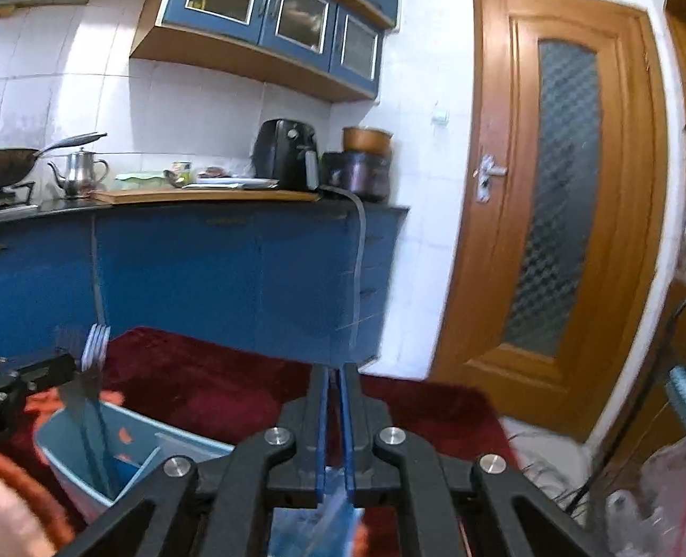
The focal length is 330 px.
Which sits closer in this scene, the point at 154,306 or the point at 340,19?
the point at 154,306

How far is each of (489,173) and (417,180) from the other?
36.8 cm

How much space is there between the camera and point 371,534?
7.56 inches

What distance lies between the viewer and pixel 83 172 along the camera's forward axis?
2.410 ft

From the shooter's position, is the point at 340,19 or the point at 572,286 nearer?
the point at 572,286

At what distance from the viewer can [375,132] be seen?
1.27 m

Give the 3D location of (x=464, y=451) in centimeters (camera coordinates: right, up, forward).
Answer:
(13.0, -18.0, 29.0)

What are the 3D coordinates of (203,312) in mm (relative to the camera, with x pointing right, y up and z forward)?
(-365, -87, 796)

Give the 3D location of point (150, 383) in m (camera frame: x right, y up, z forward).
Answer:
(-0.230, -0.125, 0.328)

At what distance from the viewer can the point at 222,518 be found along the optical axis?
46 millimetres

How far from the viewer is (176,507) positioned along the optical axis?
4.8cm

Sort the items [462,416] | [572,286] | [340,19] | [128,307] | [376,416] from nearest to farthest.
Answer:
[376,416]
[462,416]
[128,307]
[572,286]
[340,19]

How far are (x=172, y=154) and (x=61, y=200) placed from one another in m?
0.53

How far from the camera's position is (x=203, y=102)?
42.19 inches

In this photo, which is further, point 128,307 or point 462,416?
point 128,307

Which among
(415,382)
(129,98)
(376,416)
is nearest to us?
(376,416)

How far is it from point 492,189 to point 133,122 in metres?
1.34

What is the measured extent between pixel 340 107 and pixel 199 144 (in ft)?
2.66

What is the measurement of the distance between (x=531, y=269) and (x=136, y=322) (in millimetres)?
1285

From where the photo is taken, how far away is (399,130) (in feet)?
4.58

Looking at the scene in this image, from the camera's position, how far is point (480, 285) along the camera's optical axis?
119.8 centimetres

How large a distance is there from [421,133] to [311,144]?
1.723 feet

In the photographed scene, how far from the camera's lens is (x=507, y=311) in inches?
45.49
